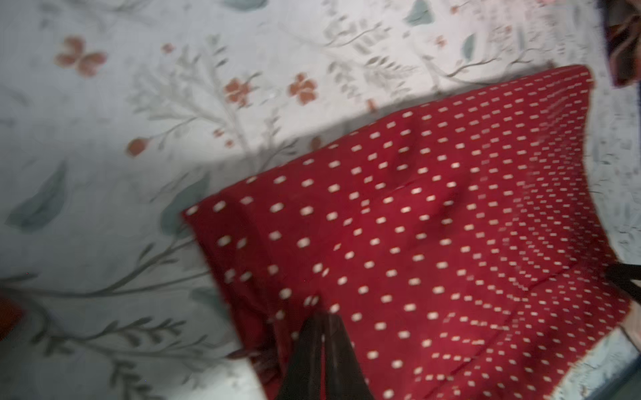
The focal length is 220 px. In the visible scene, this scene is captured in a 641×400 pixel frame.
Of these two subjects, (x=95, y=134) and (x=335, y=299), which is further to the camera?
(x=335, y=299)

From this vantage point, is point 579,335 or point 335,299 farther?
point 579,335

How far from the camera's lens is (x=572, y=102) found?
245 millimetres

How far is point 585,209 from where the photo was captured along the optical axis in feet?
0.803

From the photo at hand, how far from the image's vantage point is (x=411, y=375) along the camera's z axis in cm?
12.7

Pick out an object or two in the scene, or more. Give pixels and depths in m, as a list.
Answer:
- dotted cloth [416, 225]: 0.146 m

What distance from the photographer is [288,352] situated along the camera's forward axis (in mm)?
99

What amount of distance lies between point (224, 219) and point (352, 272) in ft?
0.238

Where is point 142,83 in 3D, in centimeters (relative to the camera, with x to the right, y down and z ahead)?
(-7.5, -4.6, 9.5)

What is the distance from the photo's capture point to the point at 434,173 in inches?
5.91

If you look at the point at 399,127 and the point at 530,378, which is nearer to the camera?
the point at 399,127

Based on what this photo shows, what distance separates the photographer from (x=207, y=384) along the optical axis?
101 millimetres

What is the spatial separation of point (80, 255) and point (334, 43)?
6.15 inches

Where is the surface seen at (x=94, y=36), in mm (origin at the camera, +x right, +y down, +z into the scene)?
(-89, -61, 89)

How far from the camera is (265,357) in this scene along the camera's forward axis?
0.109 metres

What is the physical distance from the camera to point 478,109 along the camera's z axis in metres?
0.174

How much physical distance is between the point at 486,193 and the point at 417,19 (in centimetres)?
13.4

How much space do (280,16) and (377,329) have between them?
0.168 meters
